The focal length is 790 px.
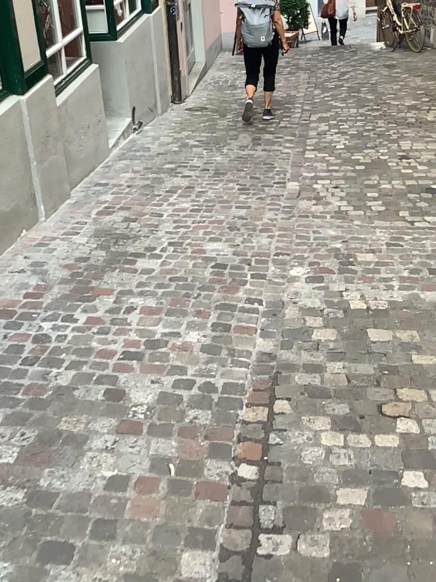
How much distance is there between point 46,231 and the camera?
14.8 ft

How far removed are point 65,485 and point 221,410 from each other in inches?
25.2

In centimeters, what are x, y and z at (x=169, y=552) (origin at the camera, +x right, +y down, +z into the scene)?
(-13, 69, 218)

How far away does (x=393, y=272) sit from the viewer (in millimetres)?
3954

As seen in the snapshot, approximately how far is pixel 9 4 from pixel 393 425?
3.15 meters

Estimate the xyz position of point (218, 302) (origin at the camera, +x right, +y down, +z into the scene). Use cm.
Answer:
(0, 5, 367)

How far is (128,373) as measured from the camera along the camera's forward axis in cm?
307

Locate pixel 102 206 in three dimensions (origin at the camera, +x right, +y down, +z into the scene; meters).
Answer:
(-0.73, -0.53, 4.94)

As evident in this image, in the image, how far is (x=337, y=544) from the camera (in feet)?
7.22

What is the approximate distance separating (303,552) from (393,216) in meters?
2.91

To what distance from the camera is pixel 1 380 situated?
3.00 metres

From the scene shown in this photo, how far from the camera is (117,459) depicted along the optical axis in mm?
2559

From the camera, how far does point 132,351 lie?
10.6 feet

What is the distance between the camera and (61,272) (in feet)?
13.1

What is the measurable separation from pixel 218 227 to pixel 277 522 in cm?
251

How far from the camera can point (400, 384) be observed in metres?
2.96
